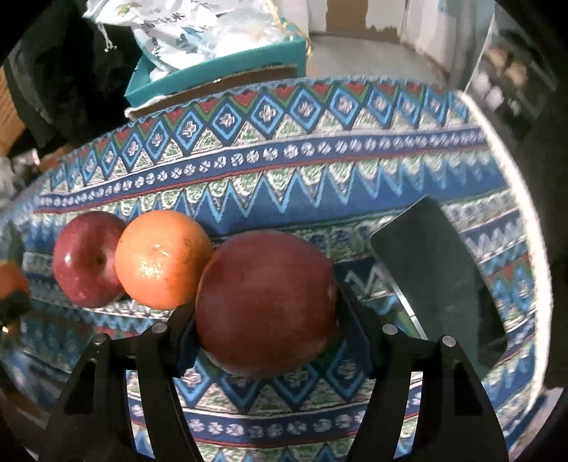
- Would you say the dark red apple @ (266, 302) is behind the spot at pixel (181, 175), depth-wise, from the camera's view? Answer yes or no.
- no
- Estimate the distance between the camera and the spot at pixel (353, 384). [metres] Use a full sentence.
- The range from the camera to the spot at pixel (353, 384) is 0.109m.
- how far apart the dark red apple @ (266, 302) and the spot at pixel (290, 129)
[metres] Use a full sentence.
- Between the dark red apple @ (266, 302) and the spot at pixel (290, 129), the distance is 0.145m.
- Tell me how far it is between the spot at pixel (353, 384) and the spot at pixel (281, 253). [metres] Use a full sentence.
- The real-world distance between the spot at pixel (353, 384) and the spot at pixel (281, 253) is approximately 0.103m.
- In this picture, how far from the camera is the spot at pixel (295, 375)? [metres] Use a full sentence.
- The camera sees the spot at pixel (295, 375) at a depth of 0.117m.
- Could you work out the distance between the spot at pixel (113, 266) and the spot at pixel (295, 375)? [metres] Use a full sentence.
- The segment joining the spot at pixel (113, 266) and the spot at pixel (295, 375) has a length of 0.138m.
